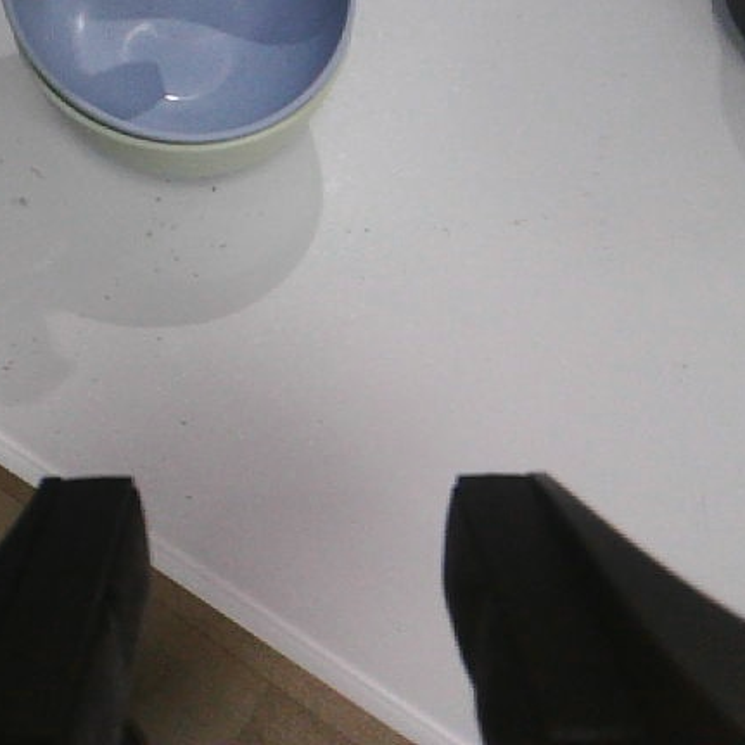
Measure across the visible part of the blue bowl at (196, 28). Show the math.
Real size ≈ 12.6 cm
Edges: (14, 29), (348, 29)
Size in the image = 348 − 14 = 334 px
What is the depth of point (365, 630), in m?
0.310
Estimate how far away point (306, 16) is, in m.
0.365
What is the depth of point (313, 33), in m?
0.359
